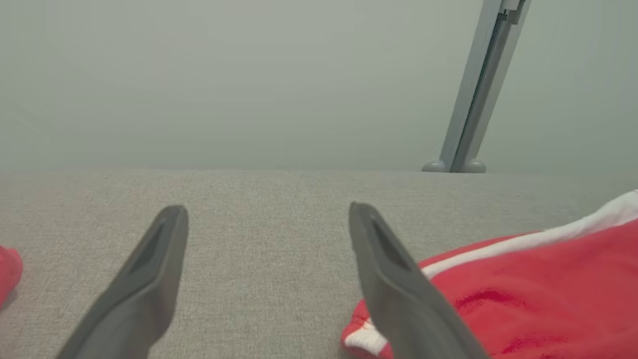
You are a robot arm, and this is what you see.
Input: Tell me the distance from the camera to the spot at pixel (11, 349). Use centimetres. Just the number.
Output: 18.4
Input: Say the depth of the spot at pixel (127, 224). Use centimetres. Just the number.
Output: 28.6
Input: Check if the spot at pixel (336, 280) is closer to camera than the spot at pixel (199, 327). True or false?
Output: False.
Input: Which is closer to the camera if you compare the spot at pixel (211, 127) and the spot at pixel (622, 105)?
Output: spot at pixel (211, 127)
